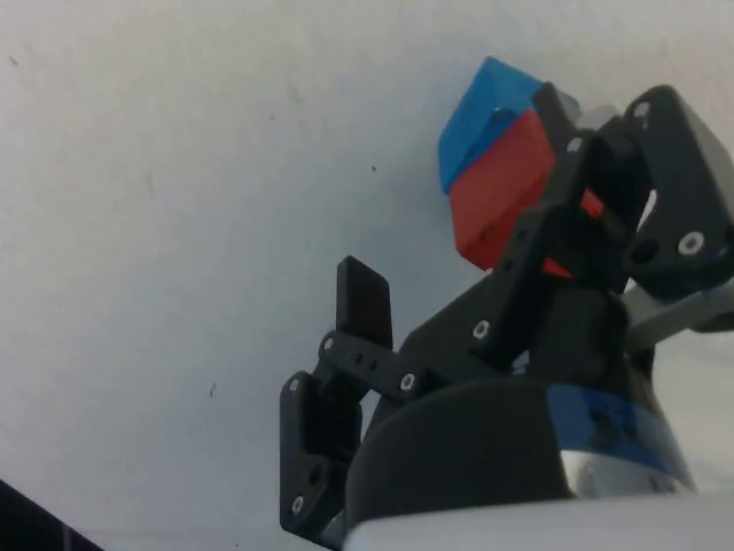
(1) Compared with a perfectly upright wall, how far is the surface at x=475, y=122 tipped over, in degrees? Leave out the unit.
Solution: 1
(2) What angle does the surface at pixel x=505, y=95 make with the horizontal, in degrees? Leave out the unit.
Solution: 89
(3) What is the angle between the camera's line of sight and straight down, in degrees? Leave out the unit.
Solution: 40
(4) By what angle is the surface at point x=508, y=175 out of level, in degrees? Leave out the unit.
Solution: 89
